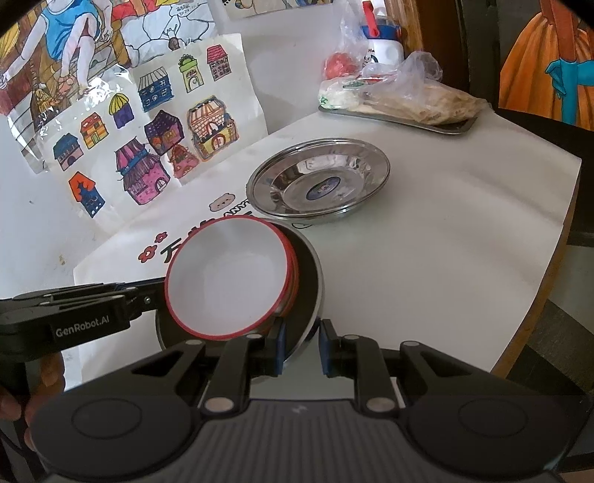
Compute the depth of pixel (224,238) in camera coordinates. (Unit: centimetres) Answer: 18.0 cm from the camera.
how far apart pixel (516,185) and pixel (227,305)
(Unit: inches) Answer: approx 13.5 in
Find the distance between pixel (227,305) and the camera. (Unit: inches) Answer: About 6.2 in from the camera.
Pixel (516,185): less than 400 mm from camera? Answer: Yep.
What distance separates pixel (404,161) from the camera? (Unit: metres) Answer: That's 0.330 m.
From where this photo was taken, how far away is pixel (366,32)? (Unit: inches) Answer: Its depth is about 15.9 in.
